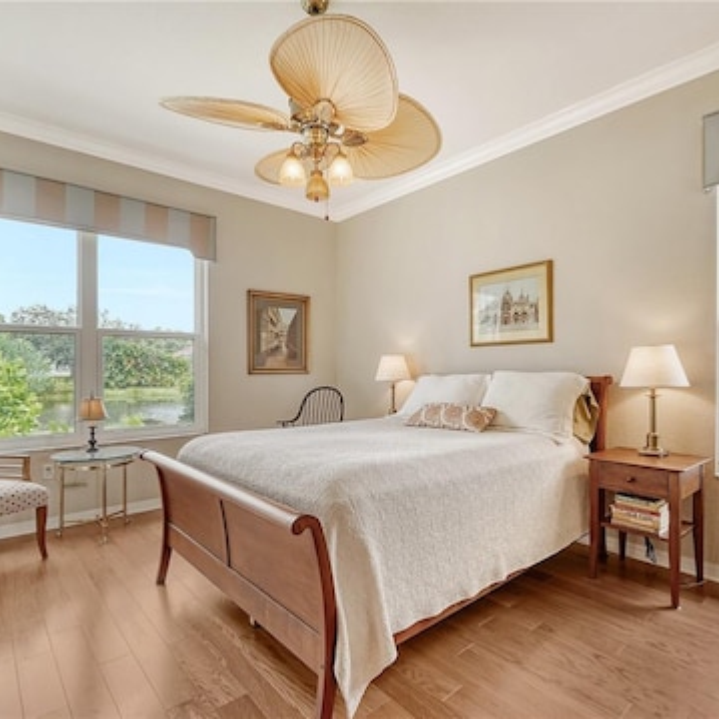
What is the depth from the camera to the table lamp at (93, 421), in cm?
329.1
